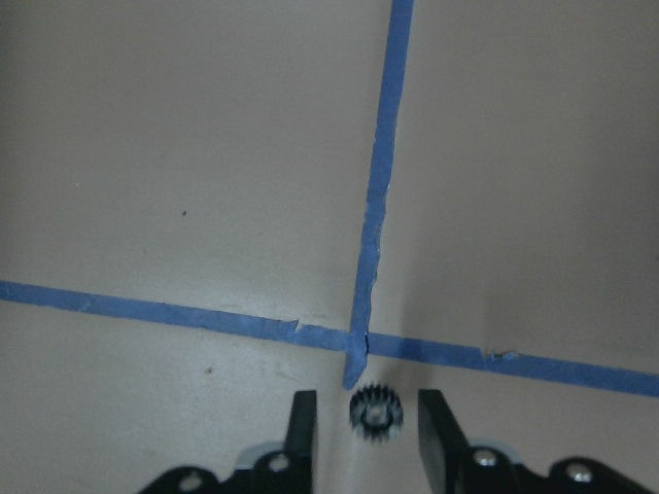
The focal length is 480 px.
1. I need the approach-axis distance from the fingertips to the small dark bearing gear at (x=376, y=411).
Still 50 mm.
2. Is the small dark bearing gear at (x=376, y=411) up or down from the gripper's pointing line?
It's down.
